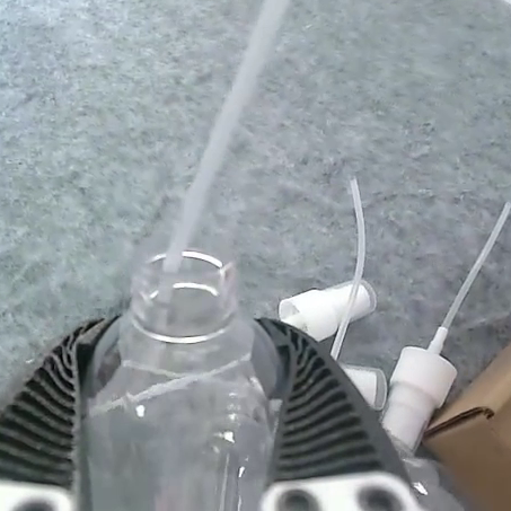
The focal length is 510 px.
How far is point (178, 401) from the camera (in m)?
0.109
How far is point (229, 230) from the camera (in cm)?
28.3
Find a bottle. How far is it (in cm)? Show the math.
Location: (177, 428)
Endpoints: (86, 381), (278, 381)
Size in pixels = 278 - 86 = 192 px
Real size: about 4.2 cm
Distance from the camera = focal length * real size / size in pixels = 510 * 4.2 / 192 = 11.2 cm
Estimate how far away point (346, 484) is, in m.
0.079
